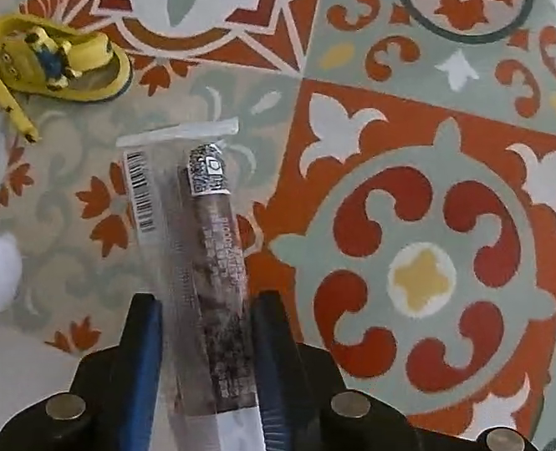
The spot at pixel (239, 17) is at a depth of 153 mm.
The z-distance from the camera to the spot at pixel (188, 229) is 120 mm.
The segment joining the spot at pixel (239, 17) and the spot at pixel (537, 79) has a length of 96 mm.
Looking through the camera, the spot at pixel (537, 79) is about 140 mm away.
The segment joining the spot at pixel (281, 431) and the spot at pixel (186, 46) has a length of 120 mm.
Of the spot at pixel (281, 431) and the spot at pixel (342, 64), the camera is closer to the spot at pixel (281, 431).
